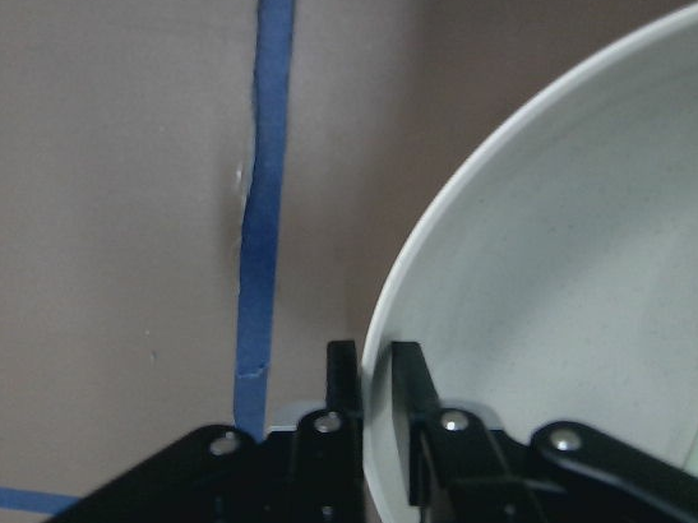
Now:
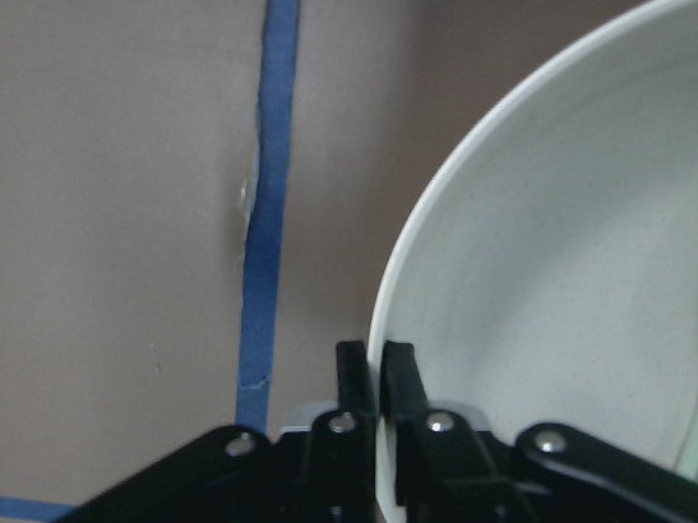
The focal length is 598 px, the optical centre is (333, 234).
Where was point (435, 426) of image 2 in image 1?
on the gripper
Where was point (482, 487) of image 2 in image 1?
on the gripper
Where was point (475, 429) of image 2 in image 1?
on the gripper
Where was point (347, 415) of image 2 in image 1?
on the gripper
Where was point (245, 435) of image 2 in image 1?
on the gripper
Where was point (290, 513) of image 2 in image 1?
on the gripper
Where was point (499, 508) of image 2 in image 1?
on the gripper
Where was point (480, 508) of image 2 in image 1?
on the gripper
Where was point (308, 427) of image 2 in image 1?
on the gripper
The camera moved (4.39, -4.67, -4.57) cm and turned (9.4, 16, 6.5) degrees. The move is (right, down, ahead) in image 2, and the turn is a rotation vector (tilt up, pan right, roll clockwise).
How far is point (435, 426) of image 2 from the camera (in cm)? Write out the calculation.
Match in image 1: it moves with the camera, so can't triangulate
Depth ≈ 11.0 cm
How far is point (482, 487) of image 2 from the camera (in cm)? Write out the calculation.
Match in image 1: it moves with the camera, so can't triangulate
Depth ≈ 8.5 cm
